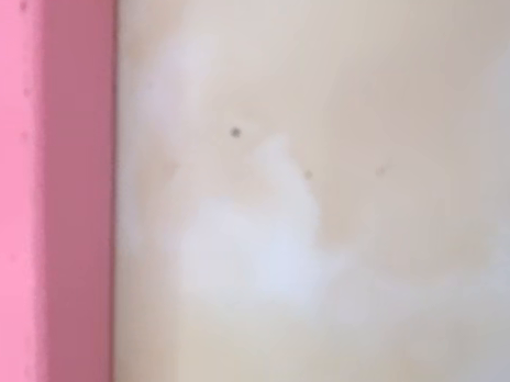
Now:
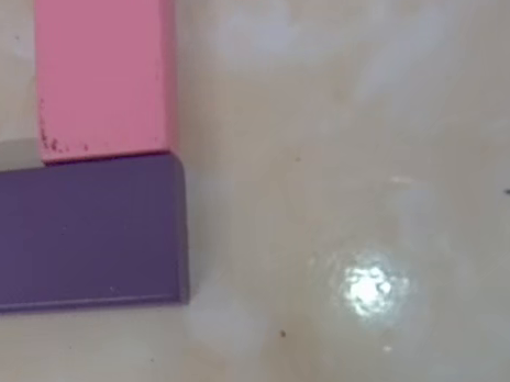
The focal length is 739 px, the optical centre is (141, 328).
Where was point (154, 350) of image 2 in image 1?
out of view
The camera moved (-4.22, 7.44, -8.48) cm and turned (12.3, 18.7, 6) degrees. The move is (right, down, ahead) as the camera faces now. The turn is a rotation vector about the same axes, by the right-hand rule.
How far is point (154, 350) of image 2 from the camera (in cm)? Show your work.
Same point in image 1: out of view, so can't triangulate
Depth by eye ~ 17.3 cm
